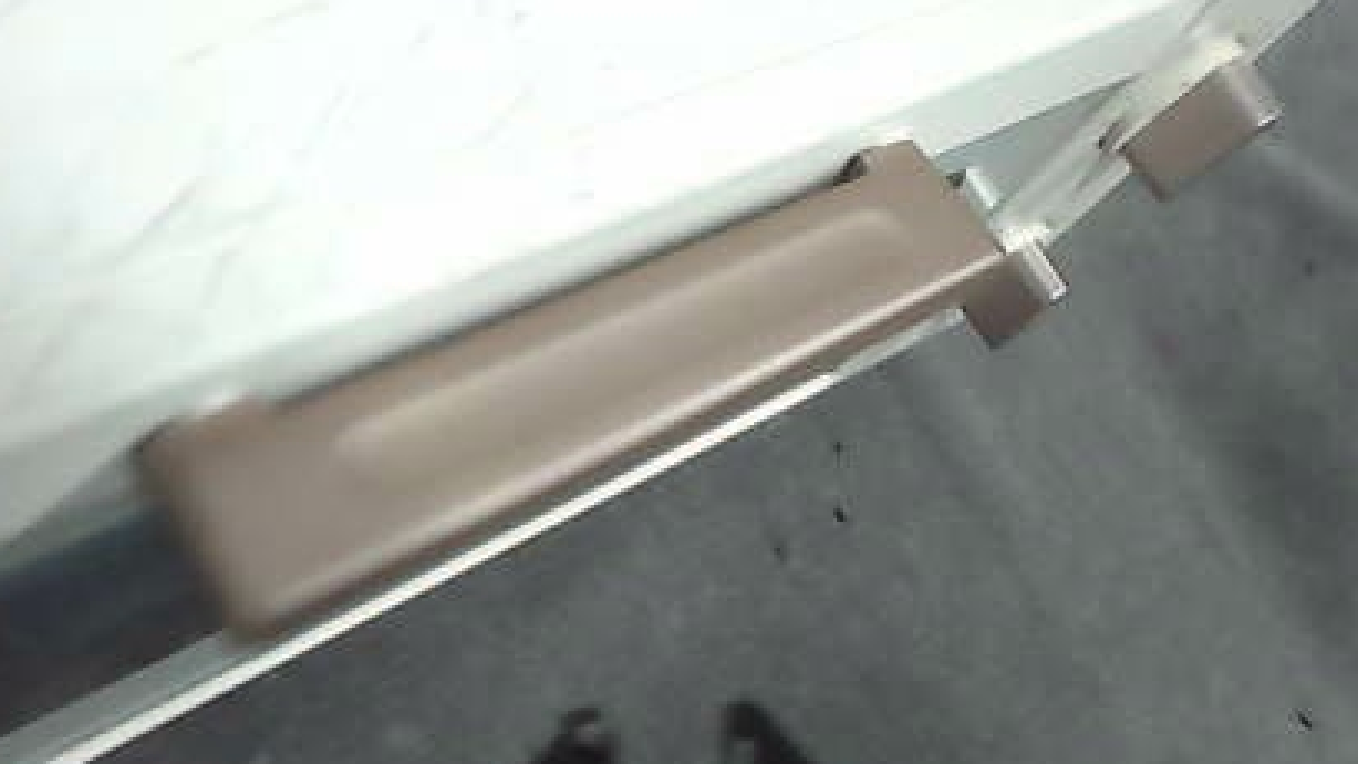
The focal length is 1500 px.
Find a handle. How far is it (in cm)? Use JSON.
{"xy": [310, 503], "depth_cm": 18.1}
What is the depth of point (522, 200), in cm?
19.8
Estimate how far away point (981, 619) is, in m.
0.447
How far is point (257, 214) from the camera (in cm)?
18.2
